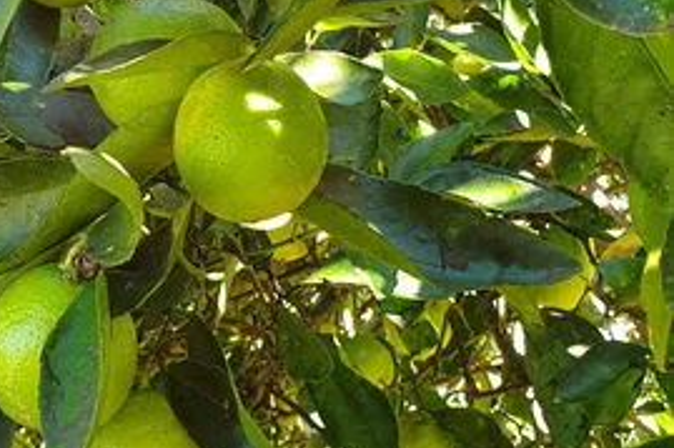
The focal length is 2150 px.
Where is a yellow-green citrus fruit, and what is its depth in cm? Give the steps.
Pixel: (249, 141)
Edge pixels: (244, 224), (256, 66)
Size in pixels = √((256 − 244)² + (224 − 66)²) = 158 px
Actual size ≈ 5.4 cm
Depth = focal length × actual size ÷ size in pixels = 2150 × 5.4 ÷ 158 = 73.5 cm
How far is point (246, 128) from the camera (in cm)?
72.4
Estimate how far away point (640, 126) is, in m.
0.77
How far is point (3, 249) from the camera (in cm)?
79.0
